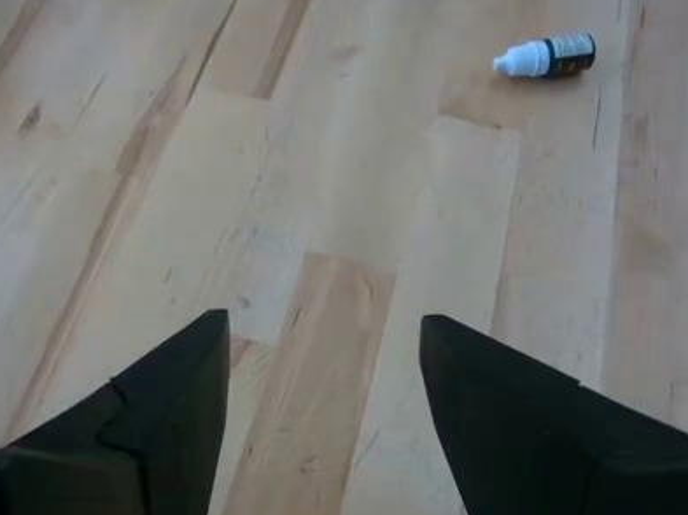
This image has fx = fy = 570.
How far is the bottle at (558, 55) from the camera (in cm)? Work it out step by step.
Real size ≈ 4.5 cm
Edge pixels: (503, 55), (594, 55)
Apparent size = 594 - 503 = 91 px
Depth = focal length · real size / apparent size = 570 · 4.5 / 91 = 28.2 cm
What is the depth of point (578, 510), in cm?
6.0
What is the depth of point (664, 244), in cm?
25.3
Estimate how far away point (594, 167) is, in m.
0.273
